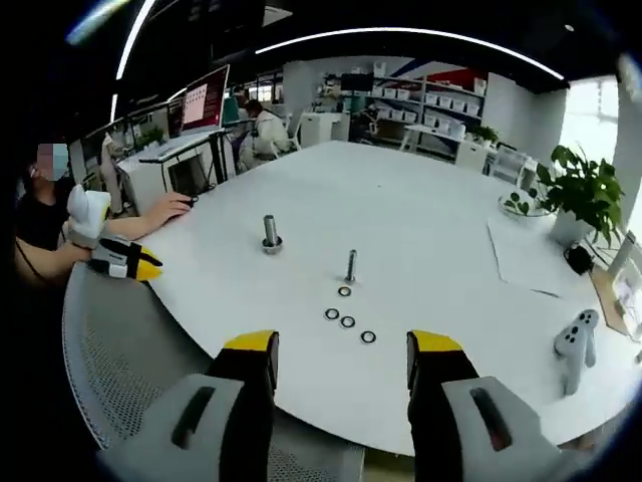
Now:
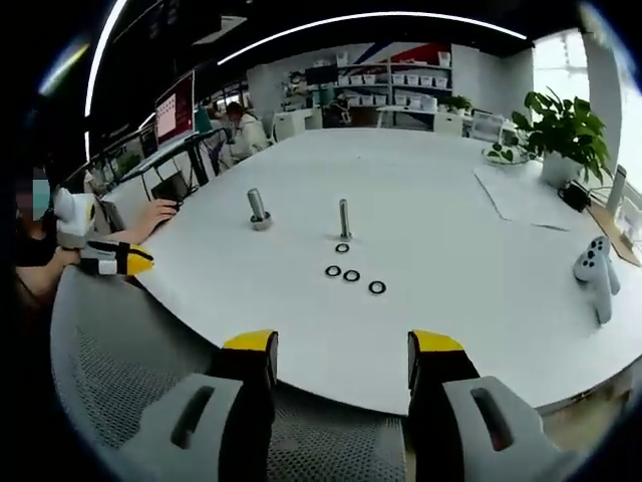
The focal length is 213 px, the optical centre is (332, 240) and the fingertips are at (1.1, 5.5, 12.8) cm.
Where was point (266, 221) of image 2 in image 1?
[277, 247]
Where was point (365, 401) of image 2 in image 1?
[341, 431]
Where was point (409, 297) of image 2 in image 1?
[395, 350]
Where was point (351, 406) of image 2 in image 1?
[329, 434]
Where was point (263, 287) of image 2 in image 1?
[265, 317]
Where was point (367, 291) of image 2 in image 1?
[359, 339]
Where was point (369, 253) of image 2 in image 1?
[368, 298]
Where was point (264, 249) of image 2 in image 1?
[271, 277]
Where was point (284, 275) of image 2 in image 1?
[286, 309]
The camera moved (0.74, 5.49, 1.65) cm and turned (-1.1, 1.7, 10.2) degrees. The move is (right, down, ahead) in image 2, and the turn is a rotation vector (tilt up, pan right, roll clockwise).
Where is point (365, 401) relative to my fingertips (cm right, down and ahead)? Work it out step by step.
Same point in image 1: (341, 431)
Lens distortion: too large to triangulate
Depth by eye ≈ 13.6 cm
Right of the camera ≈ 2.7 cm
Down from the camera ≈ 13.2 cm
From the fingertips = (right, down, depth) − fingertips = (2.7, 13.2, 13.6) − (1.1, 5.5, 12.8) = (1.6, 7.7, 0.8) cm
Is that point where the fingertips would close? no
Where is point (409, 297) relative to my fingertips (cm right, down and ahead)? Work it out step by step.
Same point in image 1: (395, 350)
Lens distortion: too large to triangulate
Depth by eye ≈ 21.5 cm
Right of the camera ≈ 8.4 cm
Down from the camera ≈ 6.3 cm
From the fingertips = (right, down, depth) − fingertips = (8.4, 6.3, 21.5) − (1.1, 5.5, 12.8) = (7.3, 0.8, 8.7) cm
Is that point where the fingertips would close? no
